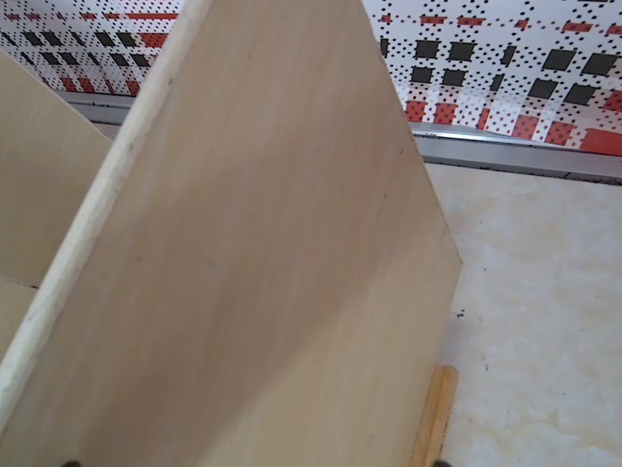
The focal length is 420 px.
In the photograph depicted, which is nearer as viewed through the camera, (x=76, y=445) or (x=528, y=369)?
(x=76, y=445)

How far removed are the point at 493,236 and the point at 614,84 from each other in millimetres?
157

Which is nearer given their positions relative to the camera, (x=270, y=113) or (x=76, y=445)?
(x=76, y=445)

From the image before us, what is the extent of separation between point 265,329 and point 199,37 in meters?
0.09

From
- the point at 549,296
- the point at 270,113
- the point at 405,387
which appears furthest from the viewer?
the point at 549,296

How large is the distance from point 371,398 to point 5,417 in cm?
19.3

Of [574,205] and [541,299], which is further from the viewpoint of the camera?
[574,205]

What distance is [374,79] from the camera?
193mm

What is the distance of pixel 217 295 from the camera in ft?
0.41

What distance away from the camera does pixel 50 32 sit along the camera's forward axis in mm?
490

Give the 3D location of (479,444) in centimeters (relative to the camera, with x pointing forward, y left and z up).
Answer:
(36.1, -13.4, -16.1)

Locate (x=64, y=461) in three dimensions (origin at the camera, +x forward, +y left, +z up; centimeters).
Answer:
(8.7, 5.6, -4.9)

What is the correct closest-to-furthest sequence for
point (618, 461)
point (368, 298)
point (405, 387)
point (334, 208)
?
point (334, 208) < point (368, 298) < point (405, 387) < point (618, 461)

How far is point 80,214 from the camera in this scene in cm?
9.0

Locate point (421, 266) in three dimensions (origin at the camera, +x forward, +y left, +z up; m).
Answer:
(0.275, -0.067, -0.020)

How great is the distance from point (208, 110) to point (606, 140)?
0.47 m

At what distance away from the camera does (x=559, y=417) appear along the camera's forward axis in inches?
14.38

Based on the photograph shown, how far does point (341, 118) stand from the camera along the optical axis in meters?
0.17

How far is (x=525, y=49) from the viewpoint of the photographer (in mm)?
413

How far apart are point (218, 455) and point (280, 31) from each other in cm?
12.9

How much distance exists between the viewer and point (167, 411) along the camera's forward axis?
11.1cm

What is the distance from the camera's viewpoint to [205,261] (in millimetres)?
118

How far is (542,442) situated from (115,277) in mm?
379
